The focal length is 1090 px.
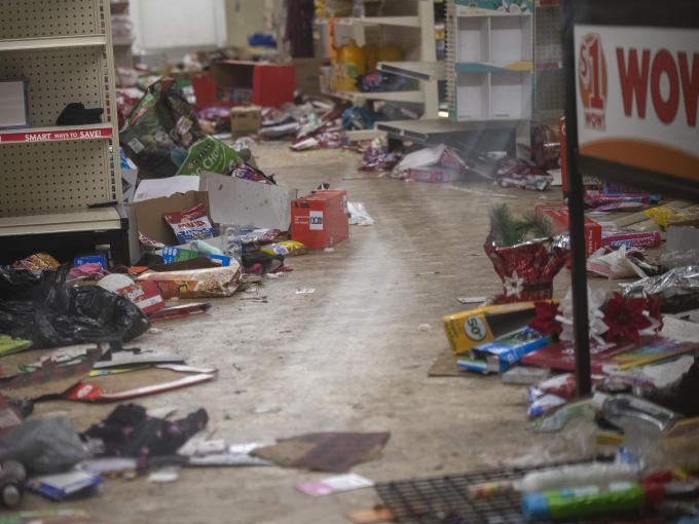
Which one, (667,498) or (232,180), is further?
(232,180)

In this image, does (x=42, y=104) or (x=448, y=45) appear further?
(x=448, y=45)

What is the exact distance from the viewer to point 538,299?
475 centimetres

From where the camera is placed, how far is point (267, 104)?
45.5 feet

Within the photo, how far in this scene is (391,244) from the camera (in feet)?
22.1

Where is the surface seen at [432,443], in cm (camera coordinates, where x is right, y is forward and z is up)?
(26, 347, -58)

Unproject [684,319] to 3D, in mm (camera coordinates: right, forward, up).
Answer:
(1394, 4542, -238)

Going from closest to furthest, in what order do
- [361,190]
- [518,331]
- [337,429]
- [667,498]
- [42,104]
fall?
1. [667,498]
2. [337,429]
3. [518,331]
4. [42,104]
5. [361,190]

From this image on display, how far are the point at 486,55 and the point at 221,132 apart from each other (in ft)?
16.8

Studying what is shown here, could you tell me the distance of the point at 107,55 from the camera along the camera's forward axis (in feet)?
20.8

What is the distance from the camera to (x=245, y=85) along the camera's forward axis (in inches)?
614

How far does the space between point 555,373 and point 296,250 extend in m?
2.79

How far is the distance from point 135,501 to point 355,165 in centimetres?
724

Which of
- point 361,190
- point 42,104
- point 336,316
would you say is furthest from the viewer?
point 361,190

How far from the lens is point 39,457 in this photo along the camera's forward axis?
133 inches

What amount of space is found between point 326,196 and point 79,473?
3608 millimetres

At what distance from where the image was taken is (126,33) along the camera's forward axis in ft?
51.6

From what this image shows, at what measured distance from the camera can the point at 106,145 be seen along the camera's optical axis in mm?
6573

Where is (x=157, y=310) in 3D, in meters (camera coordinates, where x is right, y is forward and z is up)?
(-0.93, 5.29, -0.24)

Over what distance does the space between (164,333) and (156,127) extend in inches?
147

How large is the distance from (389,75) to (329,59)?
325 centimetres

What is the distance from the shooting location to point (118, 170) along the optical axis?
256 inches

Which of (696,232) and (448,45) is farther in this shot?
(448,45)
